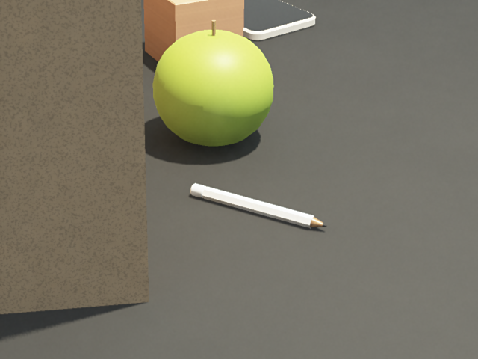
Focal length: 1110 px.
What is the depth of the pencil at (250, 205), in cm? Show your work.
Real size ≈ 8.9 cm
Opposite edges: (190, 189), (326, 226)
Size in pixels = sqrt((326 - 190)^2 + (226 - 189)^2) = 141 px
Distance from the camera = focal length * real size / size in pixels = 1110 * 8.9 / 141 = 70.1 cm
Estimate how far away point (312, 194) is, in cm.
68.3
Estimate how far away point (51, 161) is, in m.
0.530
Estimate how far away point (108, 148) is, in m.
0.532
